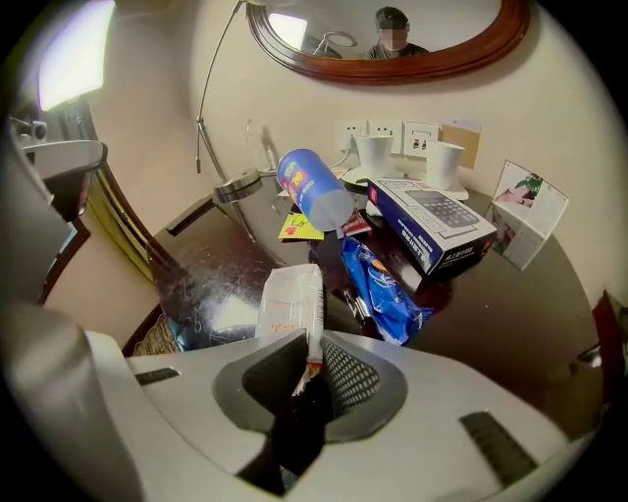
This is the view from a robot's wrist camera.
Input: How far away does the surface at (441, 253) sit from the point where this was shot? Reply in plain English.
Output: Judging by eye, the surface at (441, 253) is 10.7 cm from the camera.
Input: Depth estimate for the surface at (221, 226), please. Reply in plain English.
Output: In this image, the depth of the surface at (221, 226) is roughly 27.9 cm.
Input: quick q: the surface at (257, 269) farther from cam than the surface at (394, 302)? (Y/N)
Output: Y
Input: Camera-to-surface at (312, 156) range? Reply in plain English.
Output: The estimated depth of the surface at (312, 156) from the camera is 22.3 cm.
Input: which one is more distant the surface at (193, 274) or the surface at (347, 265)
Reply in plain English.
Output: Of the pair the surface at (193, 274) and the surface at (347, 265), the one farther out is the surface at (193, 274).
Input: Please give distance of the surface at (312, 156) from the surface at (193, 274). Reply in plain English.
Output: The direct distance between the surface at (312, 156) and the surface at (193, 274) works out to 27.0 cm.
